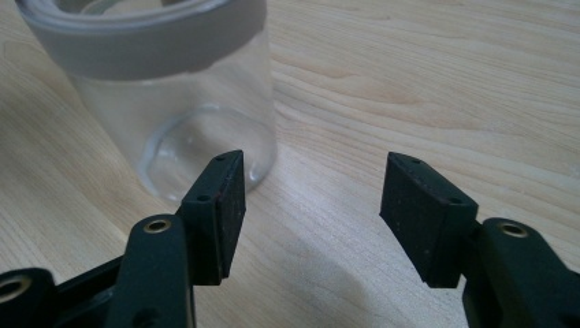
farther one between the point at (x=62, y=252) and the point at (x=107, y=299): point at (x=62, y=252)
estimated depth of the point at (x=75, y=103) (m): 0.206
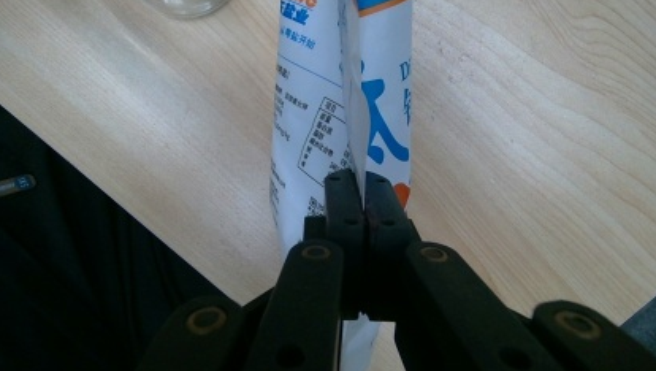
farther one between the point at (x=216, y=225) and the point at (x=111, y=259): point at (x=111, y=259)
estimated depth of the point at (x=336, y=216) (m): 0.086
